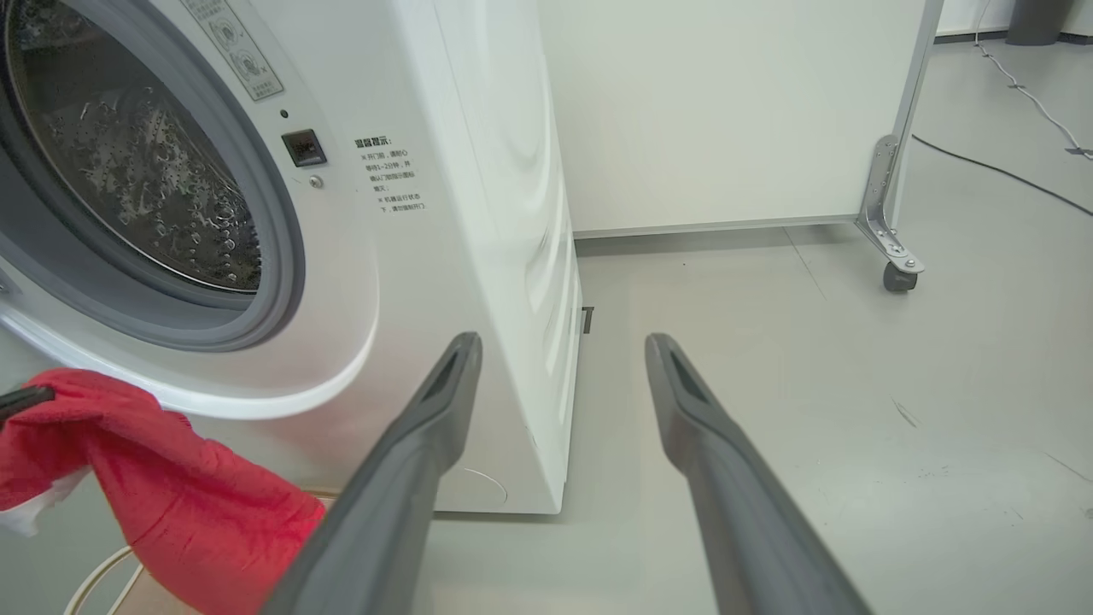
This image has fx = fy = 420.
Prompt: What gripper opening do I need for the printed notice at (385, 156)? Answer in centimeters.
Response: About 3.0 cm, judging by the image.

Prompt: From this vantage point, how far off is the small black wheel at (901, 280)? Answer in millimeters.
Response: About 717 mm from the camera.

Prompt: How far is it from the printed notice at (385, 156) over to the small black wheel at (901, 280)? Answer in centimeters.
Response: Looks like 86.4 cm.

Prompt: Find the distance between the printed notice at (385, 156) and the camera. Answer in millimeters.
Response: Somewhere near 242 mm.

